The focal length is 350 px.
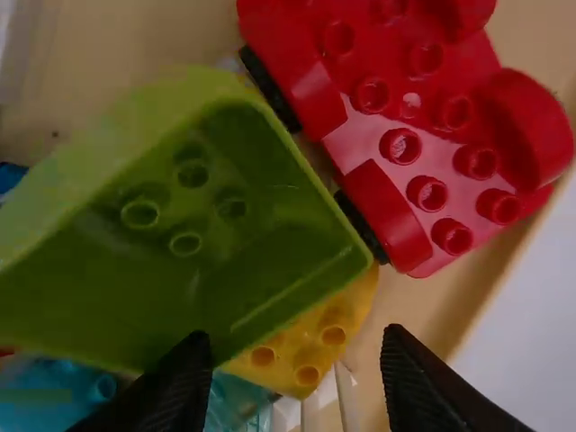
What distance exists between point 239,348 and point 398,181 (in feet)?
0.198

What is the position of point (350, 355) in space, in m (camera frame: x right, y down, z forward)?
(0.022, 0.055, 0.142)

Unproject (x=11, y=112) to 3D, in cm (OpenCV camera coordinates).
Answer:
(-9.2, -3.4, 11.2)

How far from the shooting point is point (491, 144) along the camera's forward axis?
0.094 m

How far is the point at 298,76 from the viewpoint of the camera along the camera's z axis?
8.3 cm

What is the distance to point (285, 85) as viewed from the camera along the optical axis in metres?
0.084

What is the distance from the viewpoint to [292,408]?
14.3 centimetres

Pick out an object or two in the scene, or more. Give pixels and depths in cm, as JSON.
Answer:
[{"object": "yellow studded plastic block", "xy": [335, 336], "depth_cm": 11.2}]

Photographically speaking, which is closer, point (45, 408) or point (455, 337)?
point (45, 408)

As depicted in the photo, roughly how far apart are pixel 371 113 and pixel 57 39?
98 millimetres

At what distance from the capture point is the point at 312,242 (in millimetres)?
90

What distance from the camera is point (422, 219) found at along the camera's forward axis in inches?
3.85

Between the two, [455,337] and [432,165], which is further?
[455,337]

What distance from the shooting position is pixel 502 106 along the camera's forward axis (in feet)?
0.288

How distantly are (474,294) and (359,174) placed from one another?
0.252 feet

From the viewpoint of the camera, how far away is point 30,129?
0.373 ft

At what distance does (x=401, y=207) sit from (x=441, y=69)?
0.036 meters

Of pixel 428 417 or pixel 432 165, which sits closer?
pixel 428 417
